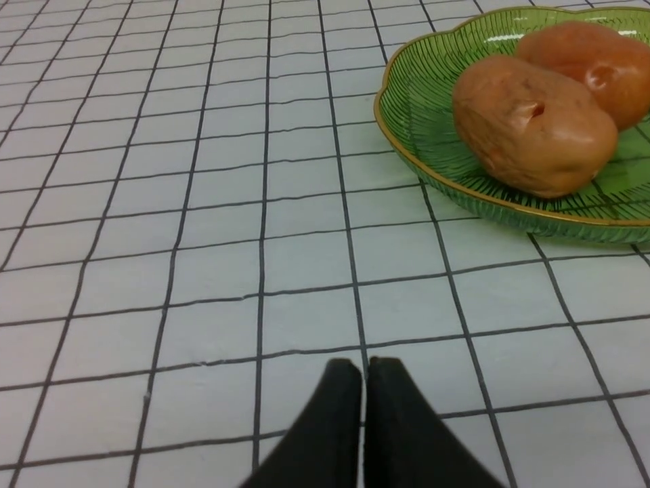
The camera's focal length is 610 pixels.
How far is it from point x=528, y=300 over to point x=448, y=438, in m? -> 0.221
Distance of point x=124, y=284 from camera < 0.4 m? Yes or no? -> yes
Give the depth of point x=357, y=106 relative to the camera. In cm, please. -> 44.7
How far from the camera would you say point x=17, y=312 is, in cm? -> 32.0
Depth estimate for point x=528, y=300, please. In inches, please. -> 11.5
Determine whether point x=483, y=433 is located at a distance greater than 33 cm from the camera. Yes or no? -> no
